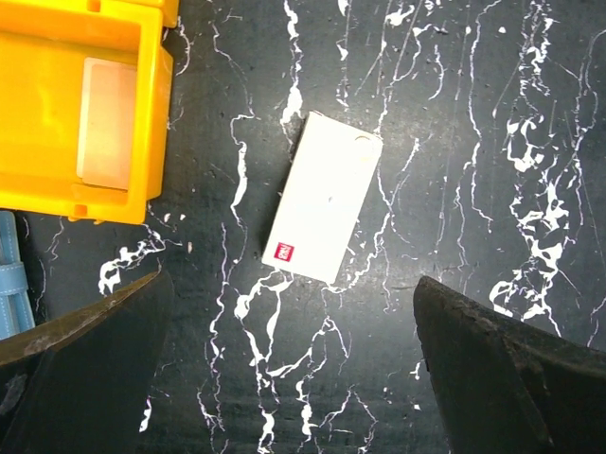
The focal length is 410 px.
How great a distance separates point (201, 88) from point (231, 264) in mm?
134

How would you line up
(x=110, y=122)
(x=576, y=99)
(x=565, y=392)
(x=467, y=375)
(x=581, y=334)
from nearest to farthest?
(x=565, y=392), (x=467, y=375), (x=110, y=122), (x=576, y=99), (x=581, y=334)

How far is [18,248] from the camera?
11.67 inches

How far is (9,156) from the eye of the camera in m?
0.293

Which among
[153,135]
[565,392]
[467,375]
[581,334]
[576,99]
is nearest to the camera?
[565,392]

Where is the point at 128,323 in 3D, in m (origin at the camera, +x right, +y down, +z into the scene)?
(-0.048, 0.027, 0.111)

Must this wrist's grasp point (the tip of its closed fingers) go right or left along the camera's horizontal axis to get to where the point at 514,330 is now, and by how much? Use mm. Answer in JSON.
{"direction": "right", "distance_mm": 52}

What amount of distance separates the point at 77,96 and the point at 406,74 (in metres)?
0.242

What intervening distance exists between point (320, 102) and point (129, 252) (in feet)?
0.610

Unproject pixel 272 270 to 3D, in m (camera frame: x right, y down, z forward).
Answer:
(-0.025, 0.035, 0.327)

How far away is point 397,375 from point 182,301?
0.192 meters

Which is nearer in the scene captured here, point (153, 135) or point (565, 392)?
point (565, 392)

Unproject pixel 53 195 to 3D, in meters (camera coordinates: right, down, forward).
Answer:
(-0.148, -0.019, 0.239)

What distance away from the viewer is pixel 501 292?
0.348 m

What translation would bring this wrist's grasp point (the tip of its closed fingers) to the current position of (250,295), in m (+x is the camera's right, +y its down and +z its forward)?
(-0.038, 0.036, 0.179)

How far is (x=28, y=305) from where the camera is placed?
301mm

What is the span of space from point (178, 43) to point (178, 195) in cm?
11.0

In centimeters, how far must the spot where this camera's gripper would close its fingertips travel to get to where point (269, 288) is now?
18.4

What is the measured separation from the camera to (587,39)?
0.318m

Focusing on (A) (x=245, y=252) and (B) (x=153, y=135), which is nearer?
(B) (x=153, y=135)

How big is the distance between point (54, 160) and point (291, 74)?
0.185 metres

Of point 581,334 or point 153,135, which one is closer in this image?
point 153,135

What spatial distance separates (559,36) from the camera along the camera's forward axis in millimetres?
316

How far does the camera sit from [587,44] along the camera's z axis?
12.57 inches

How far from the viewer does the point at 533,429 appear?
0.237 ft

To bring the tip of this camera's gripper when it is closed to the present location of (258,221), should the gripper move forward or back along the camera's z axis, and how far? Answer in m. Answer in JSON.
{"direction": "forward", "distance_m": 0.170}

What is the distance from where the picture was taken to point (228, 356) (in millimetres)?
335
